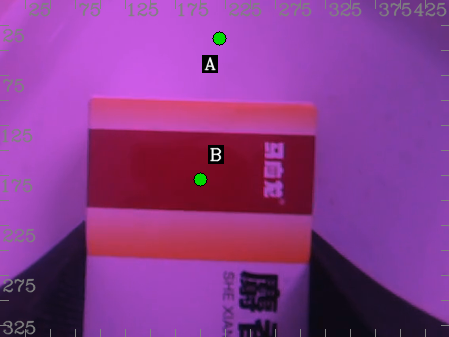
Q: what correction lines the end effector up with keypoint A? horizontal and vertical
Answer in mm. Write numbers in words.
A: Seven millimetres right, sixty millimetres up
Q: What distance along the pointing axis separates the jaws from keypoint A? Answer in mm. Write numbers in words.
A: Thirty-four millimetres
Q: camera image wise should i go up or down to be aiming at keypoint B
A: Up
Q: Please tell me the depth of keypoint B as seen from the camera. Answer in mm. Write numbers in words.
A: Ninety-six millimetres
